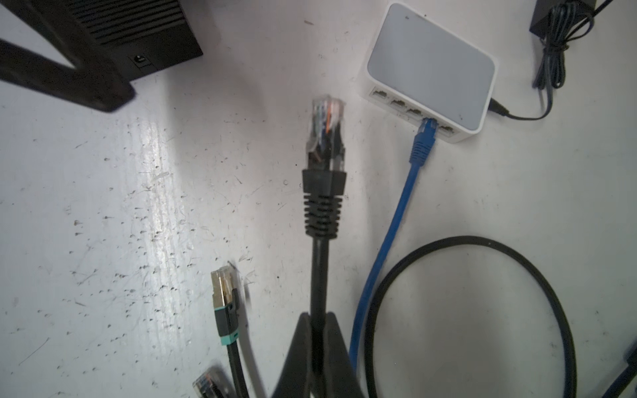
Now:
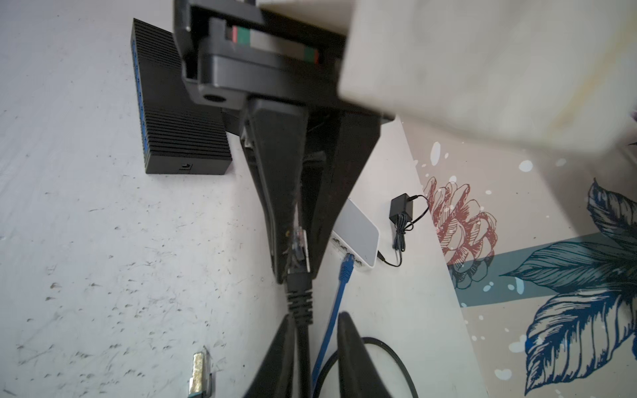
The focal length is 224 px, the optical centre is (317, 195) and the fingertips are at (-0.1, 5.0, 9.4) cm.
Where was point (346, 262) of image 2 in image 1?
[421, 134]
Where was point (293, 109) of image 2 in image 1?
out of view
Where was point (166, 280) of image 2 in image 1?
[170, 202]
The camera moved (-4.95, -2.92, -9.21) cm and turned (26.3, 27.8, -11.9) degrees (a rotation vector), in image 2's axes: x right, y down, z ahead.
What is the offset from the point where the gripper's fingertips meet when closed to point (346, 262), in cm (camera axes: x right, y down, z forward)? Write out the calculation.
Match in image 1: (421, 134)
Lens distortion: small
With the camera's turn undone = (421, 134) rotated by (-26.3, -27.8, 11.9) degrees = (303, 251)
Parallax in x = 303 - 346 = -43 px
Pixels from centre = 303 - 317 = -14 px
Depth = (focal length * move right - pixels from centre * move ahead) / parallax = (224 * (-4.95) - (-14) * (-9.21)) / (-43) = (-1108.8 - 128.94) / (-43) = -1237.74 / (-43) = 28.8 cm
Right of the camera: about 3.8 cm
Down from the camera: about 8.1 cm
Offset = (right, down, depth) - fingertips = (3.8, 8.1, 28.8) - (-0.1, 5.0, 9.4) = (3.9, 3.1, 19.4) cm
Between the fingers? no
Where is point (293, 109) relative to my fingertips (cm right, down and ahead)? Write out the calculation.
Match in image 1: out of view, so can't triangulate
Depth: about 8.1 cm
Right of the camera: about -0.9 cm
Down from the camera: about -2.9 cm
Offset = (right, down, depth) - fingertips = (-0.9, -2.9, 8.1) - (-0.1, 5.0, 9.4) = (-0.8, -7.9, -1.3) cm
Between the fingers? no
